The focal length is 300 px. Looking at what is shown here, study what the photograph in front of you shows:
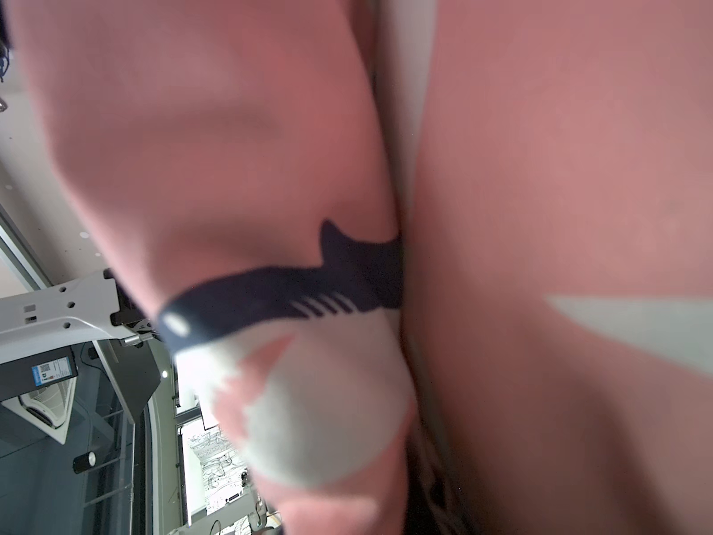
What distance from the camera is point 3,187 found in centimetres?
50.1

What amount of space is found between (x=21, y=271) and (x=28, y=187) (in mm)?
161

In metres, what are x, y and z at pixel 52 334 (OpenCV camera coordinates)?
(-0.277, 0.057, 0.273)

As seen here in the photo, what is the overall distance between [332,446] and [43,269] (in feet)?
2.690

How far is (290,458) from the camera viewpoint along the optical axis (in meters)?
0.058

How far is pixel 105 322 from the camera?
276 mm

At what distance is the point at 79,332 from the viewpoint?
10.91 inches

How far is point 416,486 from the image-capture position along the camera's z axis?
67 millimetres

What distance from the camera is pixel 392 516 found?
0.205ft

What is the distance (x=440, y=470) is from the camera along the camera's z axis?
0.088 metres

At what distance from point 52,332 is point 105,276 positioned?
0.061m

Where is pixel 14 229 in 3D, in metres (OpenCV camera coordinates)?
(-0.619, -0.064, 0.541)

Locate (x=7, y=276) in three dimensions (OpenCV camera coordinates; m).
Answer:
(-0.654, 0.016, 0.561)

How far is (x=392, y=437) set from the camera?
0.067 meters

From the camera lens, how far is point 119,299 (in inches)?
11.17
